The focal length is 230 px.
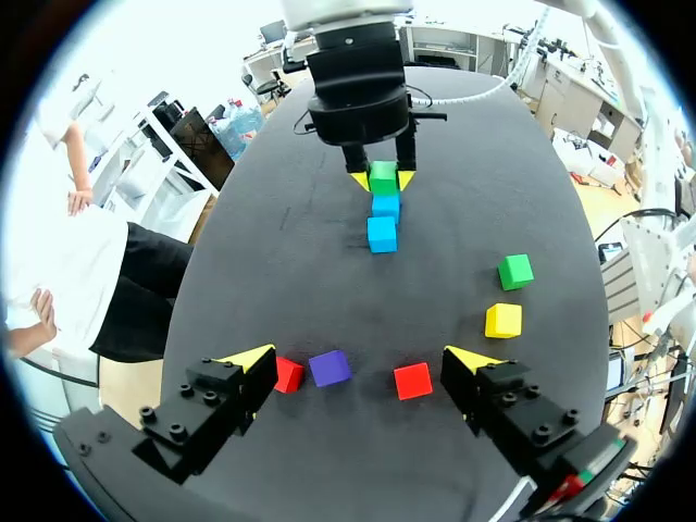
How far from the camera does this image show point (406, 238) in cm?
27.2

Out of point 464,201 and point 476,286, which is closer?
point 476,286

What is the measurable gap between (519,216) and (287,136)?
45.9 cm

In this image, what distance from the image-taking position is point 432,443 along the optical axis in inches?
6.80

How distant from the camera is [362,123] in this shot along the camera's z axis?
132mm

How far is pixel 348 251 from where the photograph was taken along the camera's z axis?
27.8 centimetres

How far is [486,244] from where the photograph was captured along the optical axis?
250 millimetres

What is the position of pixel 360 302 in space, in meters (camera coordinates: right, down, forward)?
(0.002, 0.040, 0.249)

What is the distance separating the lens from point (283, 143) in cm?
40.8

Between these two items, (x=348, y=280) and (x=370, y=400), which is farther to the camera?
(x=348, y=280)

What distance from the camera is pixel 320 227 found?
0.982 feet

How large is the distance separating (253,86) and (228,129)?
2.610 ft

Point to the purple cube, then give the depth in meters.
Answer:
[327, 367], 0.199 meters

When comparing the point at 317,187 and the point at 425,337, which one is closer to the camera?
the point at 425,337

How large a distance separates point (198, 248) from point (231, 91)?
2.23m

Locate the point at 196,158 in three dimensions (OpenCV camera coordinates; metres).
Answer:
(-1.525, -1.014, 1.576)

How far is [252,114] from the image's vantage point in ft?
5.01

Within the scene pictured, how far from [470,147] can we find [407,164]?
196mm
